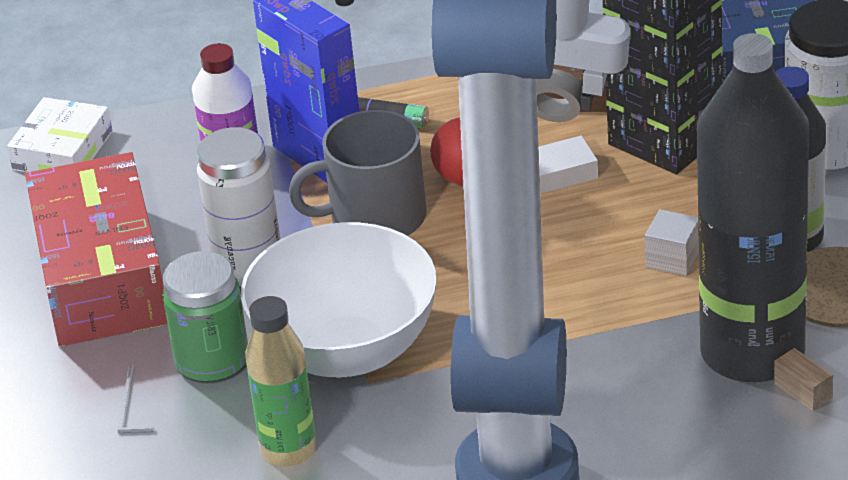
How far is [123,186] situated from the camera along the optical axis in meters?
2.432

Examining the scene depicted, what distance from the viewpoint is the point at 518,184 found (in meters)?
2.009

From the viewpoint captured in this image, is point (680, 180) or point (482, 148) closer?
point (482, 148)

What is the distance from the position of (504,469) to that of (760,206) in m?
0.288

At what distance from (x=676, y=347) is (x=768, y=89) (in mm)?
290

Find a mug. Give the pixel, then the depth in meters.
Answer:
(369, 172), 2.400 meters

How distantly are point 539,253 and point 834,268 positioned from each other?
0.416 m

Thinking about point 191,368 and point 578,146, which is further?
point 578,146

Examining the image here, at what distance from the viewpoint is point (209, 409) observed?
229.9 cm

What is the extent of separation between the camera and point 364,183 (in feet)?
7.903

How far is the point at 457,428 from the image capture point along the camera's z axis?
2259 millimetres

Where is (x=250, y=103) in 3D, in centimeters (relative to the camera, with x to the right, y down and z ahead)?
(-15.9, -12.5, 251.4)

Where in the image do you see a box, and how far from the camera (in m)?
(96,249), 2.366 m

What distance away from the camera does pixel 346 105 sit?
247.5 cm

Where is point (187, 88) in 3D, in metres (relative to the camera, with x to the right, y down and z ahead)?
(-0.336, -0.215, 3.898)

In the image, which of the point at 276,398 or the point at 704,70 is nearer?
the point at 276,398

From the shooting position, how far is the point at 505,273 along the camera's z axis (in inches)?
80.45

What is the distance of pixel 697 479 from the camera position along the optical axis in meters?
2.192

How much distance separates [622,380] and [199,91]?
19.45 inches
